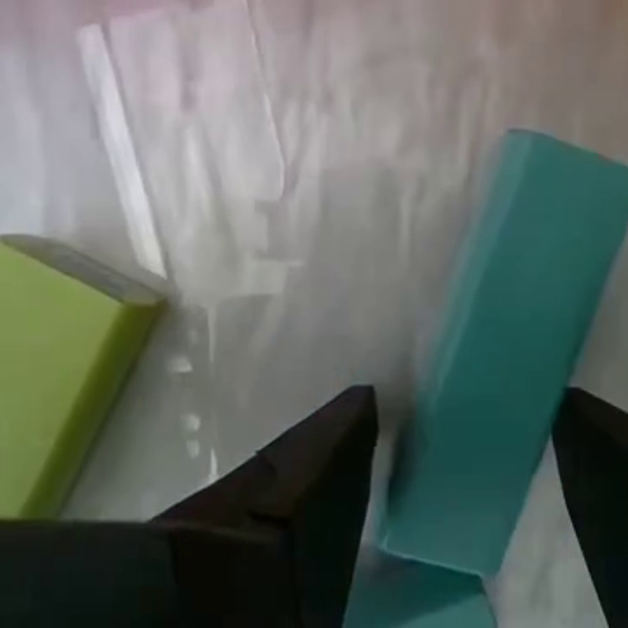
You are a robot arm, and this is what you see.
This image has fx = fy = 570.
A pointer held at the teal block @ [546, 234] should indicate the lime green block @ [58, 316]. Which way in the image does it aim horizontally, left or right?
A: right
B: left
B
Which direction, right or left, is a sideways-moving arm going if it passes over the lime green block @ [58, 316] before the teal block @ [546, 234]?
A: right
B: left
A
